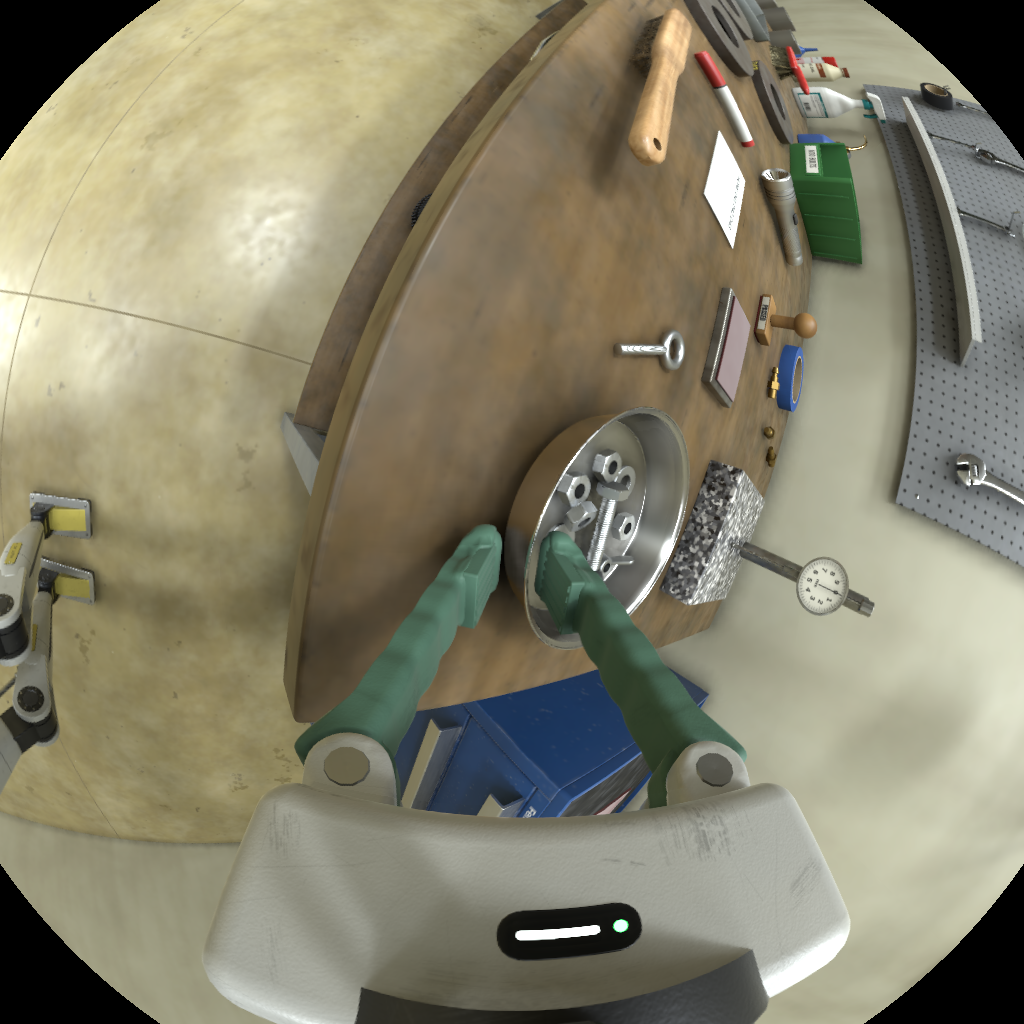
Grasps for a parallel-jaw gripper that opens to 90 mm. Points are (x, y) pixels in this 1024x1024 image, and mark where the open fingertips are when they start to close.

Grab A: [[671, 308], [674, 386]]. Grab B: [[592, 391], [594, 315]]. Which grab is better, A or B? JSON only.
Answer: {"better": "A", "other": "misses"}

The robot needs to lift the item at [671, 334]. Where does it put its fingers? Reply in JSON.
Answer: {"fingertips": [[648, 326], [649, 370]]}

